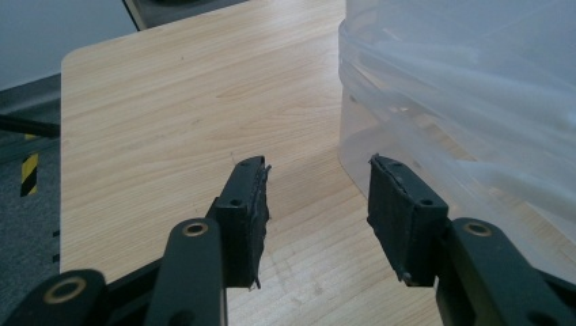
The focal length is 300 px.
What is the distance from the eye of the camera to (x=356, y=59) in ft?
0.57

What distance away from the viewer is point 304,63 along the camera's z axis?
34.4 cm

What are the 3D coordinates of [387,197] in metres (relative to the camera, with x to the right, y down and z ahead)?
(0.029, 0.010, 0.087)

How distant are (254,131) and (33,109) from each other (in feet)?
4.57

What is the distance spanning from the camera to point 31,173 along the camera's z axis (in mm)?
1006

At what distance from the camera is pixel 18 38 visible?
3.533 feet

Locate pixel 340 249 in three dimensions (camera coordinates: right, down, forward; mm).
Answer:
(38, 64, 217)

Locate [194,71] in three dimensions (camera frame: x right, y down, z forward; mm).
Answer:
(-110, -108, 346)

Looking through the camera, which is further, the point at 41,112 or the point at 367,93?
the point at 41,112

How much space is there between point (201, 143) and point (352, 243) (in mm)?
165

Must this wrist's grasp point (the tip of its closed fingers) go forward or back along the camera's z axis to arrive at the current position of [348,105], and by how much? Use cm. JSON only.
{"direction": "forward", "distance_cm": 9.6}

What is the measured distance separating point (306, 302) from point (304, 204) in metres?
0.07

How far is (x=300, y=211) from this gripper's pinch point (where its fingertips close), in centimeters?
12.7

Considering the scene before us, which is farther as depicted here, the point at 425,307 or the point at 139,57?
the point at 139,57

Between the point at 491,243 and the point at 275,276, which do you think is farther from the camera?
the point at 275,276

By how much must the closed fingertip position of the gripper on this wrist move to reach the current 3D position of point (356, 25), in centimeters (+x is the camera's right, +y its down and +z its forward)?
(2.9, -8.5, 5.2)

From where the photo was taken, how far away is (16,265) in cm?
82.3

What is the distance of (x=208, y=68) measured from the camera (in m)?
0.35

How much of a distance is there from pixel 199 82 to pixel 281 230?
20.4 centimetres

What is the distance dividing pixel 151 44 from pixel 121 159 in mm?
188

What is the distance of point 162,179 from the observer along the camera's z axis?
0.26 meters

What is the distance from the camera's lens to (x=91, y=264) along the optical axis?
0.720 feet

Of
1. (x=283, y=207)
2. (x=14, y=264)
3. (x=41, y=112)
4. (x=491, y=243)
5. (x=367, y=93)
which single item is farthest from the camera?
(x=41, y=112)

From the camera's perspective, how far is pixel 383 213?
9.0 centimetres

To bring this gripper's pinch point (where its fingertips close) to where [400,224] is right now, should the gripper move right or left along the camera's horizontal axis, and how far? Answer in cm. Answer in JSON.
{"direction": "right", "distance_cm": 2.0}

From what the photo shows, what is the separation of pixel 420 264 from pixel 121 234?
23.1cm

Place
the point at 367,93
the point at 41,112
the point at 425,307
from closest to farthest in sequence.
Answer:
the point at 367,93 < the point at 425,307 < the point at 41,112
